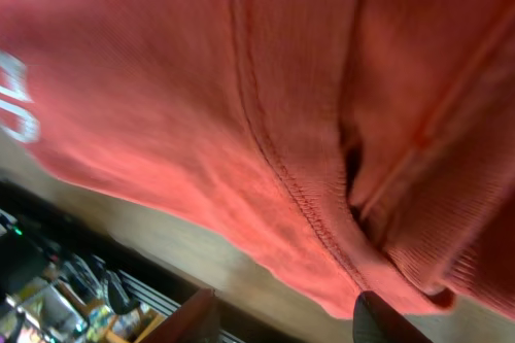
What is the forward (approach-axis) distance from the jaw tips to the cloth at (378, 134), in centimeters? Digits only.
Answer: 3.8
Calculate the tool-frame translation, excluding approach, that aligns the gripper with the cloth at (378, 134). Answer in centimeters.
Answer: right: 3.1 / up: 4.0
